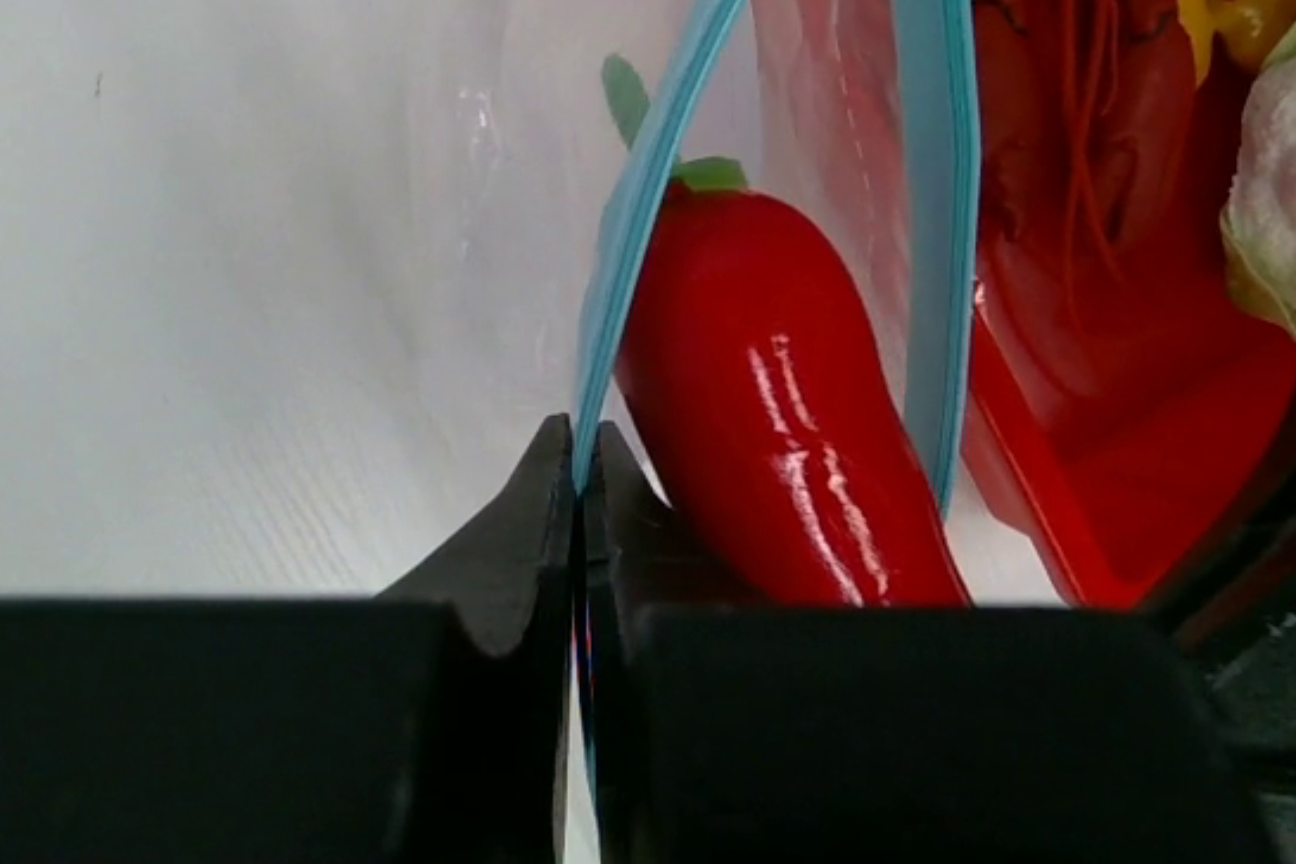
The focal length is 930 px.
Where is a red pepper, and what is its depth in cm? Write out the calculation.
Position in the image: (751, 383)
Endpoints: (647, 450), (879, 365)
Size in the image = √((879 − 647)² + (450 − 365)²) = 247 px
True size ≈ 3.0 cm
Distance from the camera = focal length × true size ÷ size in the image = 930 × 3.0 ÷ 247 = 11.3 cm
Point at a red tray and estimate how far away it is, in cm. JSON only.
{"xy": [1114, 435], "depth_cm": 34.7}
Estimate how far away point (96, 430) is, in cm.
31.5
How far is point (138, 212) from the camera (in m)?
0.317
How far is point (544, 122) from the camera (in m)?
0.331
